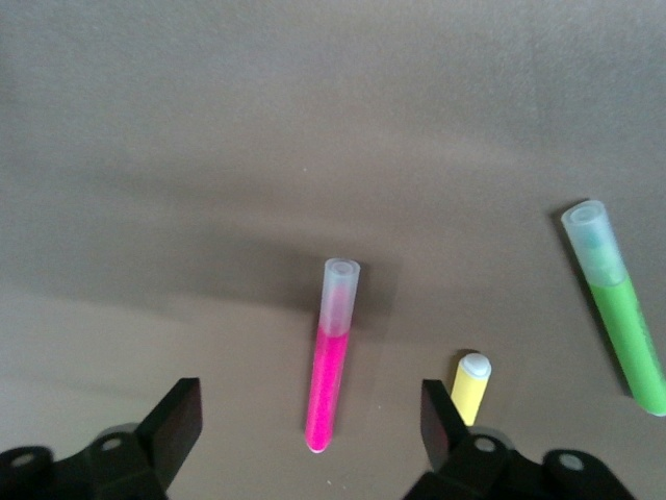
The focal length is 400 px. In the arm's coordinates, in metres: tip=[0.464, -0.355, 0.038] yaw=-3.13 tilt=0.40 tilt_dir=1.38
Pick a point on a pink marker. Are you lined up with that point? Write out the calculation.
Pink marker: pixel (330, 358)
Going straight down, the gripper lands at: (321, 345)
Gap right in the image ≈ 0.005 m
Gap up in the image ≈ -0.009 m
Image right, in the arm's axes = (cos(yaw), sin(yaw)) = (cos(-3.13), sin(-3.13)) = (-1.000, -0.012)
Image up, in the arm's axes = (-sin(yaw), cos(yaw)) = (0.012, -1.000)
Move = gap right × image right + gap up × image up = 0.005 × (-1.000, -0.012) + (-0.009) × (0.012, -1.000) = (-0.005, 0.009) m
New position = tip + move = (0.464, -0.355) + (-0.005, 0.009) = (0.459, -0.346) m
Length of the move = √((-0.005)² + 0.009²) = 0.010 m
Lined up (within 0.02 m)? 0.010 < 0.02, so yes
